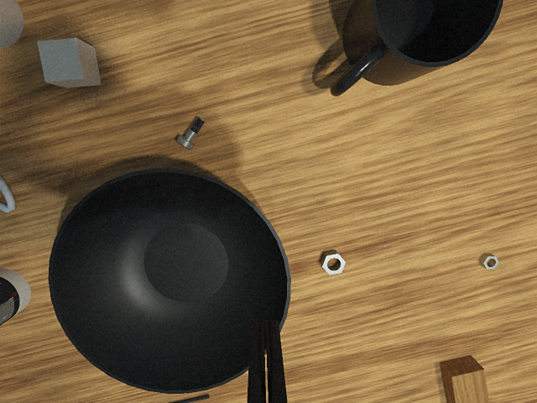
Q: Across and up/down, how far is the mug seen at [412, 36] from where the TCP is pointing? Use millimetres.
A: Right 127 millimeters, up 174 millimeters
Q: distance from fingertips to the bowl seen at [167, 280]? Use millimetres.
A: Approx. 192 millimeters
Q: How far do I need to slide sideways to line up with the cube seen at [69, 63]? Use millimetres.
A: Left 147 millimeters
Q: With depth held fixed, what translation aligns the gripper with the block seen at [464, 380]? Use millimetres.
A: Right 195 millimeters, down 141 millimeters
